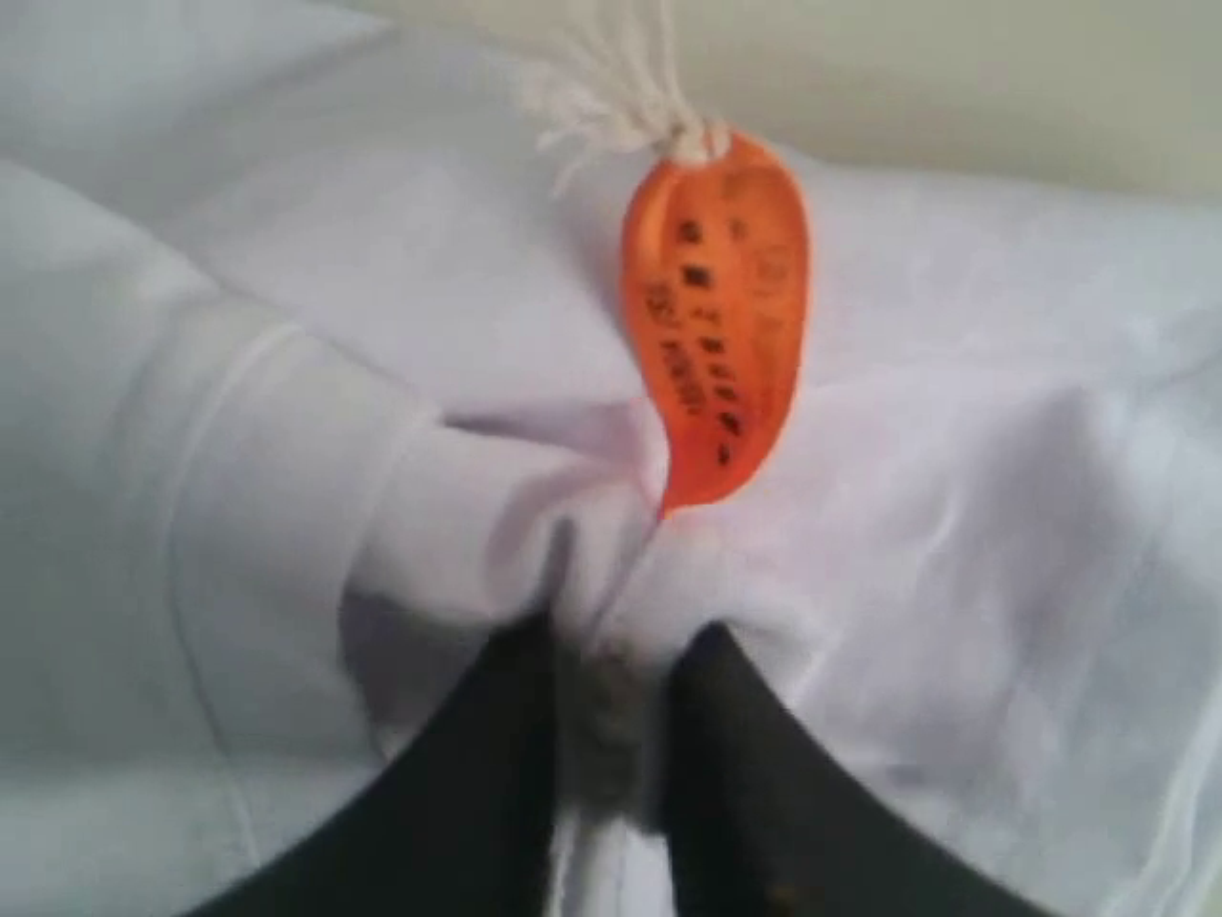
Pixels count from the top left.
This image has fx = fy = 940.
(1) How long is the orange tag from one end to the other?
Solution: 42 mm
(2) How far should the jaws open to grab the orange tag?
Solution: 24 mm
